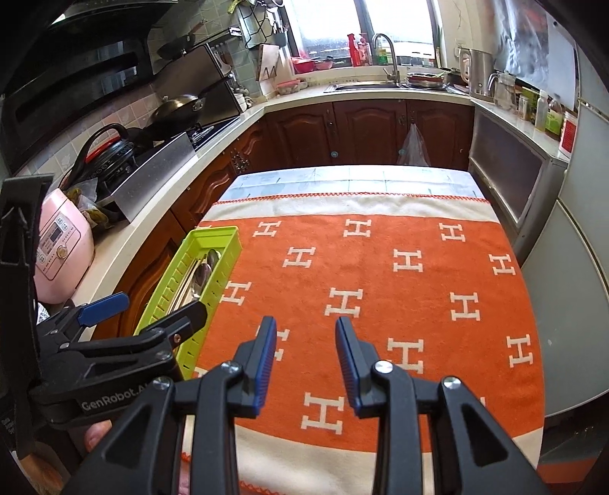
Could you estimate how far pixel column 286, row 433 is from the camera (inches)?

approximately 8.4 inches

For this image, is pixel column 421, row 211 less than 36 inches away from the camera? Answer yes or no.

yes

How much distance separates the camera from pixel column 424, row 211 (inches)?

approximately 15.7 inches

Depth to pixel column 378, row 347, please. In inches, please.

approximately 10.4 inches

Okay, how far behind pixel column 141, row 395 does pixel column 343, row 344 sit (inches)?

approximately 1.9 inches

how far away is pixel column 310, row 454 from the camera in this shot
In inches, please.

approximately 7.6 inches

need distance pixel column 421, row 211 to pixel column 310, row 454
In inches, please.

approximately 17.0 inches

